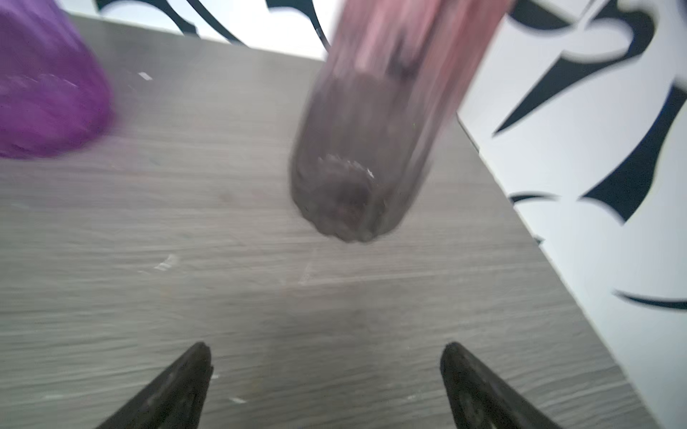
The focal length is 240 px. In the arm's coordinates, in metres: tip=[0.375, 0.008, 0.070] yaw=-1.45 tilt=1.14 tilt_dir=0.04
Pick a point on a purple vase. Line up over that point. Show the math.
Purple vase: at (55, 112)
Going straight down, the gripper lands at: (308, 375)
Error right in the image: about -0.191 m
Error up in the image: about 0.144 m
Image right, in the arm's axes = (cos(yaw), sin(yaw)) = (cos(-1.45), sin(-1.45)) = (0.121, -0.993)
Image up, in the arm's axes = (-sin(yaw), cos(yaw)) = (0.993, 0.121)
Move = error right * image right + error up * image up = -0.191 * (0.121, -0.993) + 0.144 * (0.993, 0.121) = (0.120, 0.207) m
Target = tip + move = (0.375, 0.008) + (0.120, 0.207) = (0.495, 0.215) m
Length of the move = sqrt(0.120^2 + 0.207^2) = 0.239 m
Lined up already (within 0.02 m)? 0.239 >= 0.02, so no
